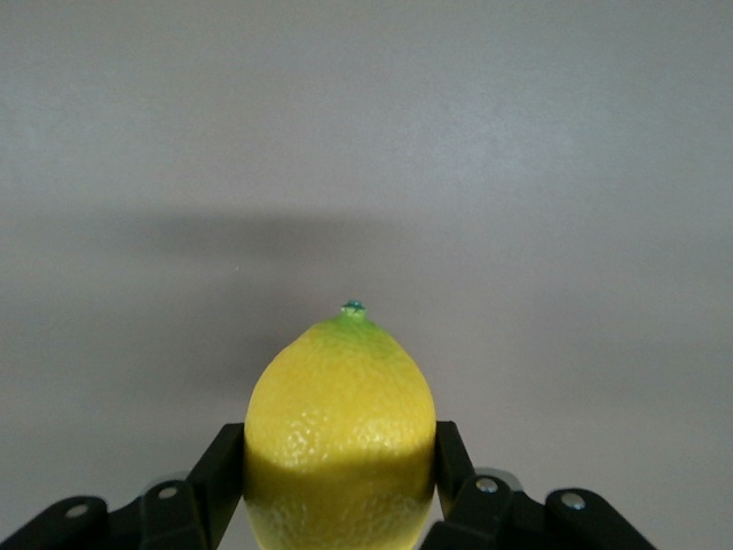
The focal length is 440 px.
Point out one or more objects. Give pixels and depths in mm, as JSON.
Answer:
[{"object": "yellow fruit", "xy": [340, 442], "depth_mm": 119}]

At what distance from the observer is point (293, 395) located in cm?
12.8

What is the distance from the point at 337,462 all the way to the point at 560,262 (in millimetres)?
249

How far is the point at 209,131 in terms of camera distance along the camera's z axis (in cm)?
29.7

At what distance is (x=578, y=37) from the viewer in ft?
0.914

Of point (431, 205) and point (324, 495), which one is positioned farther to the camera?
point (431, 205)

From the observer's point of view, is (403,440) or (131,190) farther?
(131,190)

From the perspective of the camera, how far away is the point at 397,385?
135mm

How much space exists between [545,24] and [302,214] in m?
0.198

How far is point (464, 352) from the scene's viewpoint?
0.326 meters

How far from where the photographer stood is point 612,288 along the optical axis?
31.4 cm

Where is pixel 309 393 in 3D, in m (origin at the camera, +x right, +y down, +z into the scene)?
(-0.017, 0.033, 0.127)

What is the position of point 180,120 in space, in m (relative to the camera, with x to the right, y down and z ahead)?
(-0.127, -0.105, 0.295)

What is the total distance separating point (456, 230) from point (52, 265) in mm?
292

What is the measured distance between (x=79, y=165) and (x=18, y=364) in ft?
0.536

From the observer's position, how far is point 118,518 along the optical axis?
0.354ft

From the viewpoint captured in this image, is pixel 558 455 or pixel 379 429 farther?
pixel 558 455

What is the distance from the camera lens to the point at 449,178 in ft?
0.994
